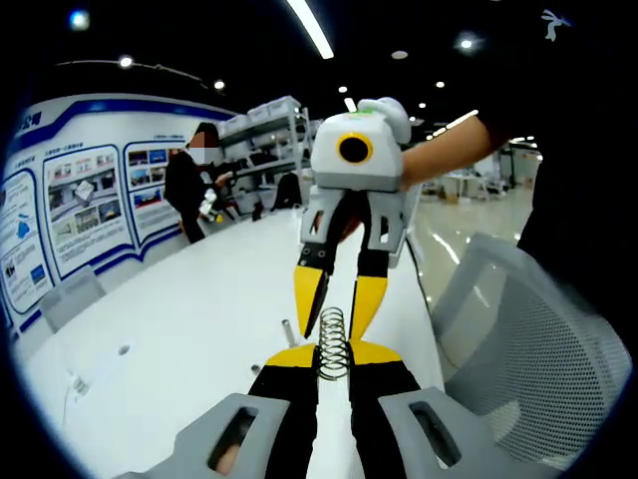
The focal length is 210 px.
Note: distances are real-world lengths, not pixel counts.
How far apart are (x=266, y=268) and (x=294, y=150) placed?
1807 mm

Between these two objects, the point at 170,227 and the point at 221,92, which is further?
the point at 221,92

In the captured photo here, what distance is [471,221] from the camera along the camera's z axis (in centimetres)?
305.2

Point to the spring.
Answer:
[334,344]

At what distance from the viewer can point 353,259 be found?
0.61 m

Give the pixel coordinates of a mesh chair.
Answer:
[518, 330]

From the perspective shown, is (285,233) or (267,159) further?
(267,159)

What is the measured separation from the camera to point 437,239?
265.6 centimetres

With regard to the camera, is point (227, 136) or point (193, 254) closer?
point (193, 254)

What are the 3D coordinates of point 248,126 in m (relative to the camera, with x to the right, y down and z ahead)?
(-0.943, -1.461, 2.189)

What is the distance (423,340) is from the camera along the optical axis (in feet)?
0.91

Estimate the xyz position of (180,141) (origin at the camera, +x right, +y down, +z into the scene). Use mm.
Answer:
(-1856, -1332, 2008)

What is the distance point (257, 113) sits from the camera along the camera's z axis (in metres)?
2.15

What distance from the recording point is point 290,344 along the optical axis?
0.977 ft

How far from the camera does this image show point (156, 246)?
177.0 cm

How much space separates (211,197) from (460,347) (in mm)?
1537

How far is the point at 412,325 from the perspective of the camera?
31.5 centimetres

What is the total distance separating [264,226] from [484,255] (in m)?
1.23

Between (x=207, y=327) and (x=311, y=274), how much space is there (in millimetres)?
358
